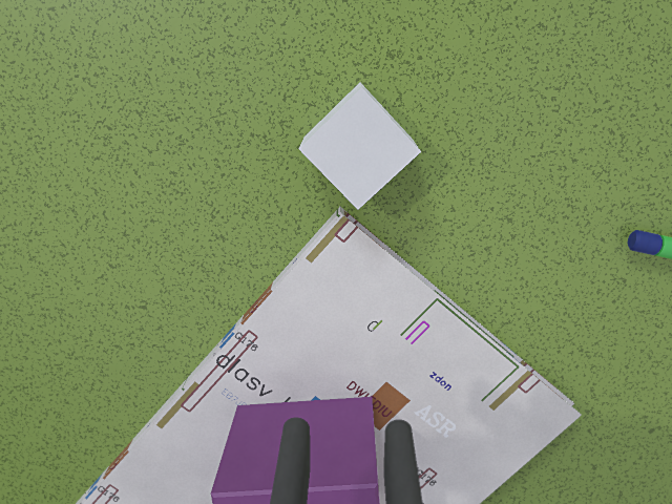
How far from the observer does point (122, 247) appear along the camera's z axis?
0.859 ft

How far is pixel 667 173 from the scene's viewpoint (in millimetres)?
248

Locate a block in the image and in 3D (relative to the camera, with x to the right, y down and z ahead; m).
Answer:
(359, 146), at (0.008, -0.036, 0.217)

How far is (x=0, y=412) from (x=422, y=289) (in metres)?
0.200

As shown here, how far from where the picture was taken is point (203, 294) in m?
0.268

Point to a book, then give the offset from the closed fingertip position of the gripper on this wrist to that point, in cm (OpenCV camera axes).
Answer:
(352, 349), offset (0.4, -0.5, 11.9)

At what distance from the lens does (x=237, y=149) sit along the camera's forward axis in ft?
0.815

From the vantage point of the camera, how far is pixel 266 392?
27.1 cm

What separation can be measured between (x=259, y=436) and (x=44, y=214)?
126 mm

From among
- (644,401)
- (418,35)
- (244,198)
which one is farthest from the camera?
(644,401)

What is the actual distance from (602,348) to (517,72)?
12.4 cm

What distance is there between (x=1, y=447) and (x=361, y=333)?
17.9cm

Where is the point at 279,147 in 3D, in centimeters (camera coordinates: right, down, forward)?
(-2.2, -4.1, 24.8)

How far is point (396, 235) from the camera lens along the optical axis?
258 mm

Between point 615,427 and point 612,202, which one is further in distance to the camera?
point 615,427

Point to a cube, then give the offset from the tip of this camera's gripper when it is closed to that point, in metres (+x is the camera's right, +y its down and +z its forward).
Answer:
(330,452), offset (-0.005, 0.029, 0.090)

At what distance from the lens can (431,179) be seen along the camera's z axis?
9.87 inches

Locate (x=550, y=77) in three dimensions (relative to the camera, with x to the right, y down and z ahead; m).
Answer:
(0.081, -0.066, 0.238)

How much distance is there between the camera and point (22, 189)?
25.5cm

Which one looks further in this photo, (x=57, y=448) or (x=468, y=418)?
(x=57, y=448)
